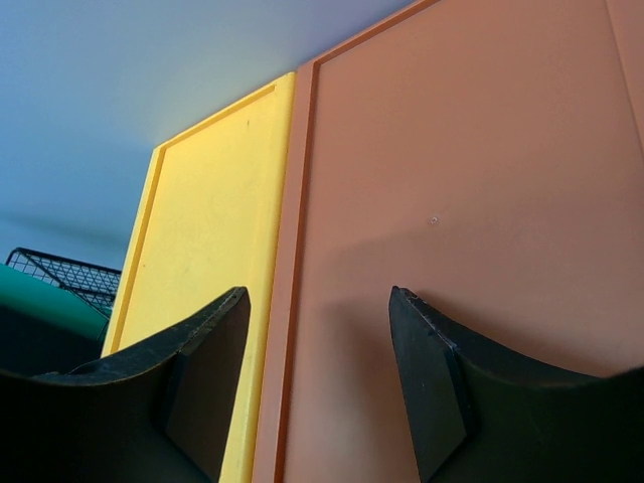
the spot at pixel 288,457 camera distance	18 centimeters
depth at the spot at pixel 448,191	17 centimeters
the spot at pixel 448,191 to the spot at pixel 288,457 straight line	14 centimeters
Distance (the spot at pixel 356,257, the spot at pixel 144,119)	22 centimeters
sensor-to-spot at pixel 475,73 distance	18 centimeters
